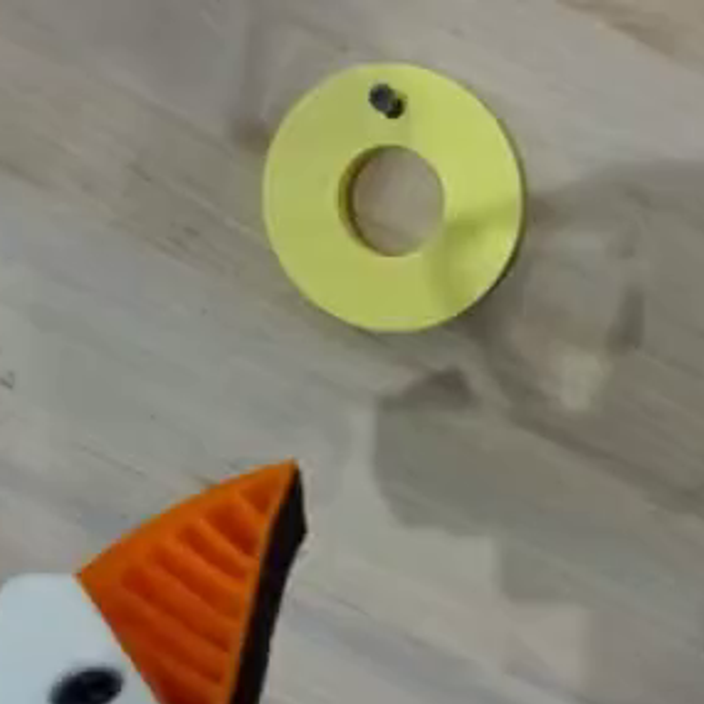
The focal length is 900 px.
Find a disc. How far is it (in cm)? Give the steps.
Location: (396, 198)
Edges: (393, 65), (393, 329)
Apparent span = 329 - 65 = 264 px
True span ~ 8.7 cm
Distance = focal length * true span / apparent span = 900 * 8.7 / 264 = 29.7 cm
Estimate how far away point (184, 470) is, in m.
0.351
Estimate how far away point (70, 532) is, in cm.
36.1
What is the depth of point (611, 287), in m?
0.324
